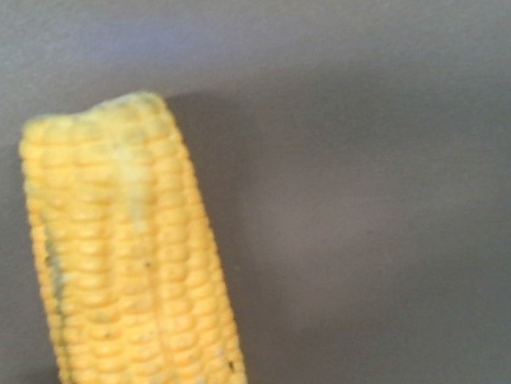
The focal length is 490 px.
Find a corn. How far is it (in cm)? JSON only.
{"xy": [141, 324], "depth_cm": 12.4}
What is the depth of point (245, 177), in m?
0.148
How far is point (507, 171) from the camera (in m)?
0.148
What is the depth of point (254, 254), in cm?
15.6
